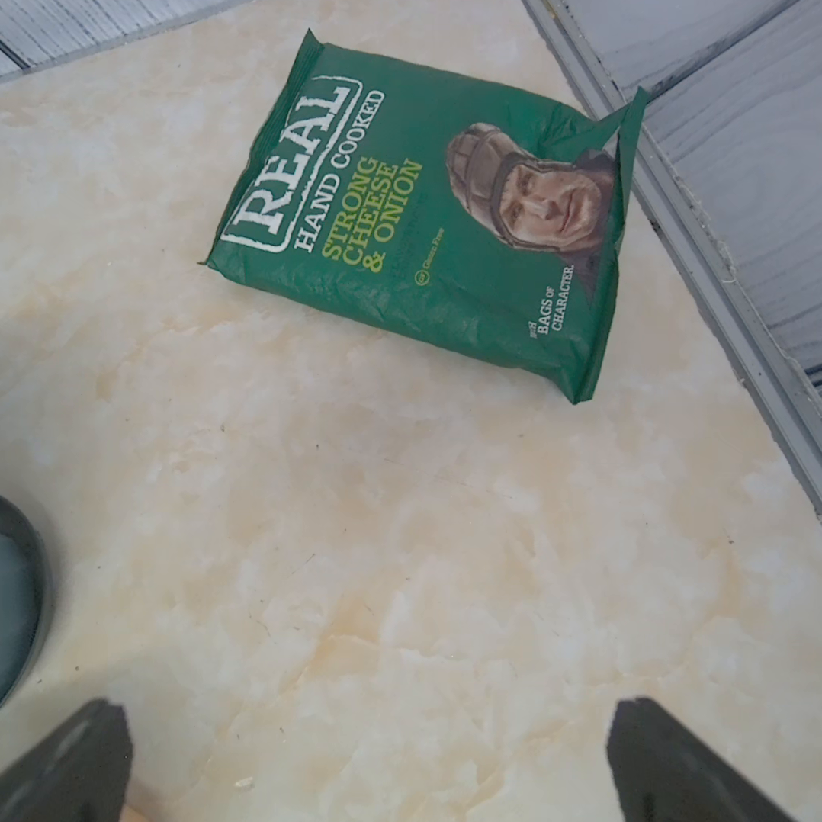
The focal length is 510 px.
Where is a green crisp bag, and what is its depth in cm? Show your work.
Location: (430, 200)
Opposite edges: (264, 124), (617, 249)
Span in the image = sqrt((617 - 264)**2 + (249 - 124)**2) = 374 px
Real span ~ 24.0 cm
Depth = focal length * real span / span in the image = 510 * 24.0 / 374 = 32.7 cm
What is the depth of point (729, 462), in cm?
27.5
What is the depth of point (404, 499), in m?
0.281
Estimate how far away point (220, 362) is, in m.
0.316
